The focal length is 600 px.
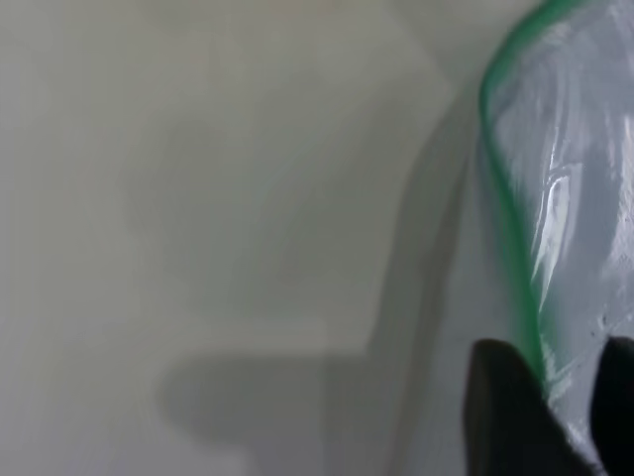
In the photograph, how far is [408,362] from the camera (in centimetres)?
22.1

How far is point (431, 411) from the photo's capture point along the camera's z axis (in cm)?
21.8

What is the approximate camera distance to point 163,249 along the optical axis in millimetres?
220

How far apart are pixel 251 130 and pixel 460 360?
118mm

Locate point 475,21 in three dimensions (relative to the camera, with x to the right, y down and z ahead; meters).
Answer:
(0.064, -0.095, 0.259)

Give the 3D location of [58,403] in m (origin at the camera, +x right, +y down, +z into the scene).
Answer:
(-0.088, 0.052, 0.203)

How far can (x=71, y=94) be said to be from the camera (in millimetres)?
231

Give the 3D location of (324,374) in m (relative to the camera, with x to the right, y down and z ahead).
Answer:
(0.000, 0.046, 0.215)

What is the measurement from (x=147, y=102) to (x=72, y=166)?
37 mm

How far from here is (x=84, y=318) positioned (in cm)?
21.0

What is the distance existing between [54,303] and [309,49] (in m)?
0.138

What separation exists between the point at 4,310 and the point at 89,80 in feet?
0.298

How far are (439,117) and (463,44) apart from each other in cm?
3.6

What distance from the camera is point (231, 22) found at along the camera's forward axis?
0.810ft

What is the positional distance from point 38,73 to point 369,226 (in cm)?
13.8

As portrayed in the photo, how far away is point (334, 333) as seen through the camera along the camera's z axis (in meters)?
0.220

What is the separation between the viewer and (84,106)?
0.231 m

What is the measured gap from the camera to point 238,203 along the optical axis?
22.8 cm
